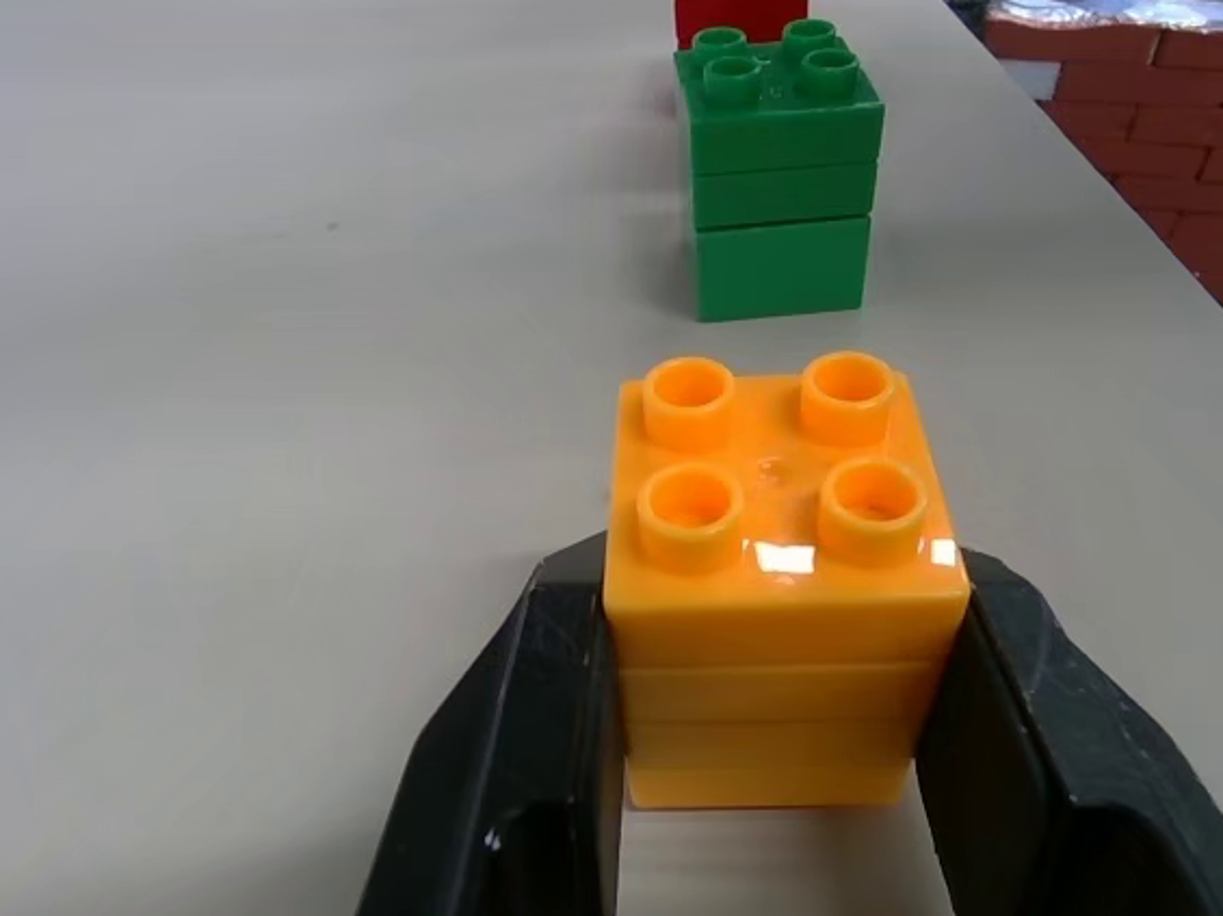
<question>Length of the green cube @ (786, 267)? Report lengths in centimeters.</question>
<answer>That's around 3.0 cm.</answer>
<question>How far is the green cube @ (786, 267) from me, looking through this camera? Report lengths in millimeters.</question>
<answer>Close to 150 mm.</answer>
